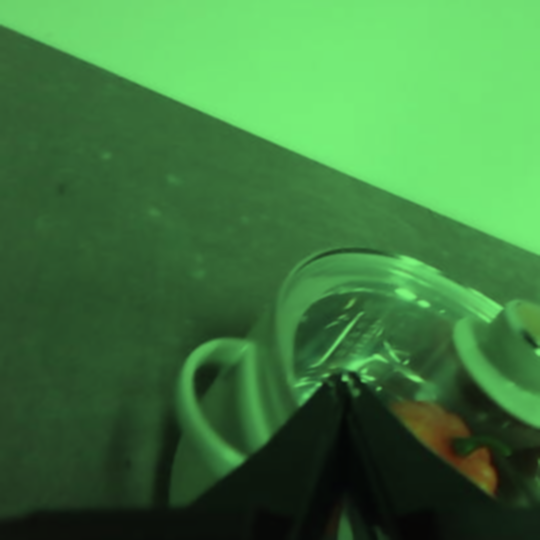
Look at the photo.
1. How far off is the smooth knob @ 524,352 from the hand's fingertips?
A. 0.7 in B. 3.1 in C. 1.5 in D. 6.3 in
D
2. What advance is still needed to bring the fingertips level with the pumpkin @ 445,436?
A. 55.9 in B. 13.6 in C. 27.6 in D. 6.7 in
D
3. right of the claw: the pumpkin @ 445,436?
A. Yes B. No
A
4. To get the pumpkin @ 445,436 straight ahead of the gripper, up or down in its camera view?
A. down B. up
A
